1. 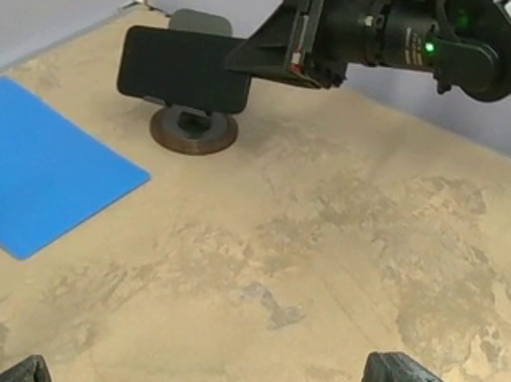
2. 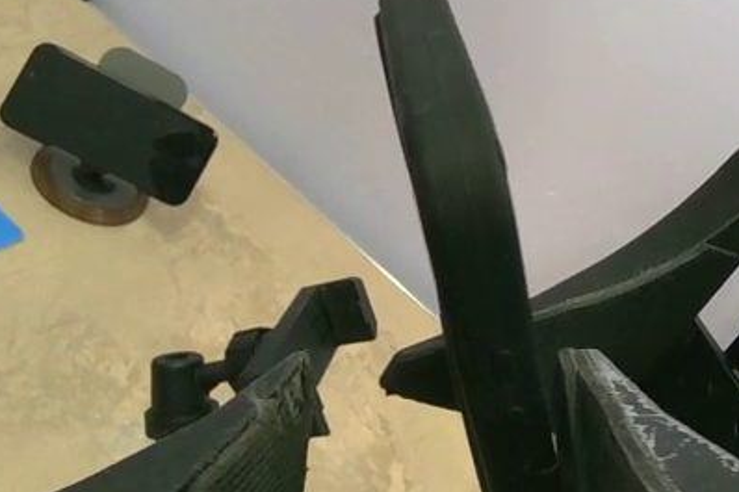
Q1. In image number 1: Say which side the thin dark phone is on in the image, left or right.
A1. left

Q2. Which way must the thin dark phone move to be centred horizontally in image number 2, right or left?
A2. right

